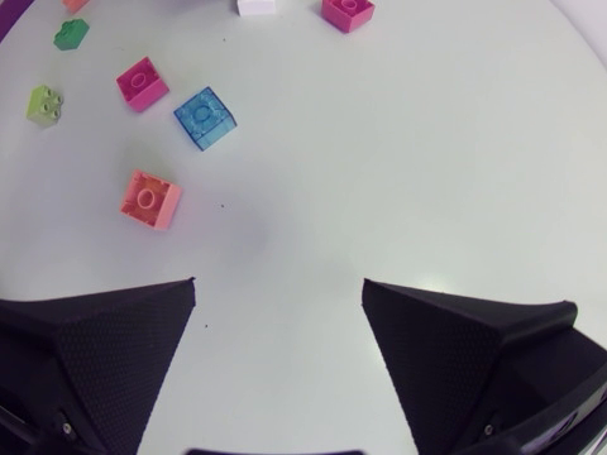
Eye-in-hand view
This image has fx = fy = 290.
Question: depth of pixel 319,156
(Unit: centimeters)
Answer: 19.1 cm

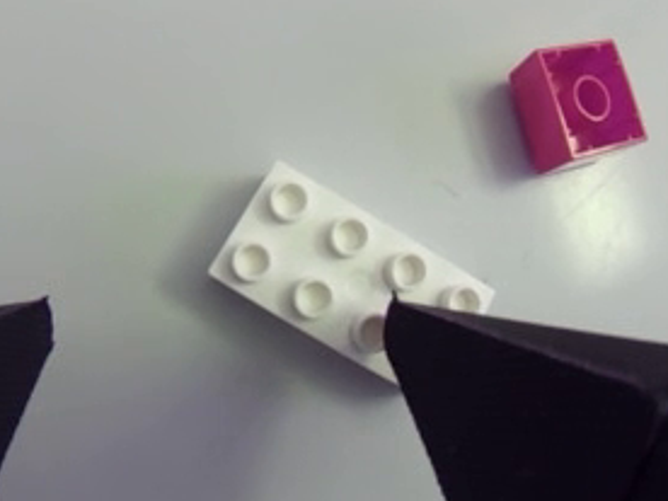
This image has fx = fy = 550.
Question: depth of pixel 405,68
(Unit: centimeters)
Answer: 15.3 cm

